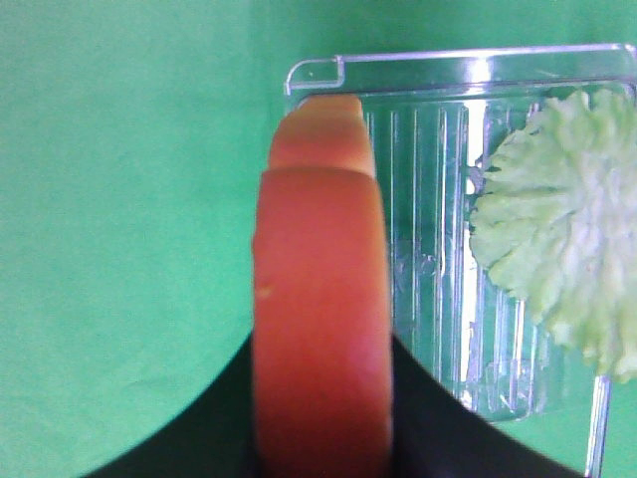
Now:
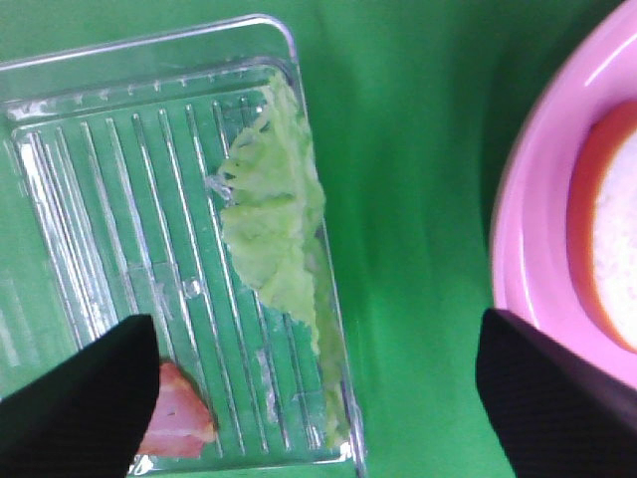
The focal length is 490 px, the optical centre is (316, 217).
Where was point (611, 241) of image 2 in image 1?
out of view
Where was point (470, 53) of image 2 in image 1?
out of view
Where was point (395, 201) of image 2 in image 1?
hidden
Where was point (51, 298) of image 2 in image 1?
hidden
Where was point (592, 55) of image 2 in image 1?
out of view
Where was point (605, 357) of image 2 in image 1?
out of view
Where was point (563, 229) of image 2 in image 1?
out of view
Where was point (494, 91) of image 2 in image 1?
out of view
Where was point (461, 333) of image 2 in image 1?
out of view
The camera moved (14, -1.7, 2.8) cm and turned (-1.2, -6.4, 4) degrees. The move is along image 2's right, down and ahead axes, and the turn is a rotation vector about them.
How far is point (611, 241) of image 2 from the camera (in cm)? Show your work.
In image 1: out of view, so can't triangulate
Estimated depth: about 17.0 cm
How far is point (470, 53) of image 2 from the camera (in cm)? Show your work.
In image 1: out of view, so can't triangulate
Estimated depth: about 18.2 cm
